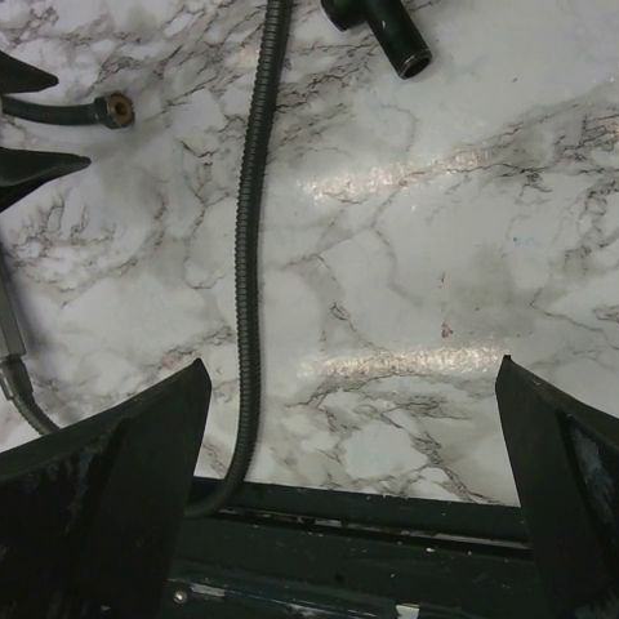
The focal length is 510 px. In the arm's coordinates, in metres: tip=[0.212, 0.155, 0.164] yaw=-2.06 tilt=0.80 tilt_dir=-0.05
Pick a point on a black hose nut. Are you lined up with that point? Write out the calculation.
Black hose nut: at (387, 18)
Going straight down, the gripper lands at: (470, 305)
Offset right in the picture: about -0.038 m
Offset up in the picture: about 0.148 m
Picture right, in the arm's axes = (cos(yaw), sin(yaw)) = (cos(-2.06), sin(-2.06)) = (-0.470, -0.883)
Picture up, in the arm's axes = (-sin(yaw), cos(yaw)) = (0.883, -0.470)
Move = offset right * picture right + offset up * picture up = -0.038 * (-0.470, -0.883) + 0.148 * (0.883, -0.470) = (0.149, -0.036) m
New position = tip + move = (0.212, 0.155) + (0.149, -0.036) = (0.361, 0.119) m
Length of the move = sqrt(0.149^2 + (-0.036)^2) = 0.153 m
Lined up (within 0.02 m)? 0.153 >= 0.02, so no
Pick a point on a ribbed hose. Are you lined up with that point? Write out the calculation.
Ribbed hose: at (232, 477)
Going straight down, the gripper lands at: (470, 305)
Offset right in the picture: about -0.167 m
Offset up in the picture: about -0.132 m
Picture right, in the arm's axes = (cos(yaw), sin(yaw)) = (cos(-2.06), sin(-2.06)) = (-0.470, -0.883)
Picture up, in the arm's axes = (-sin(yaw), cos(yaw)) = (0.883, -0.470)
Move = offset right * picture right + offset up * picture up = -0.167 * (-0.470, -0.883) + (-0.132) * (0.883, -0.470) = (-0.038, 0.210) m
New position = tip + move = (0.212, 0.155) + (-0.038, 0.210) = (0.174, 0.365) m
Length of the move = sqrt((-0.038)^2 + 0.210^2) = 0.213 m
Lined up (within 0.02 m)? 0.213 >= 0.02, so no
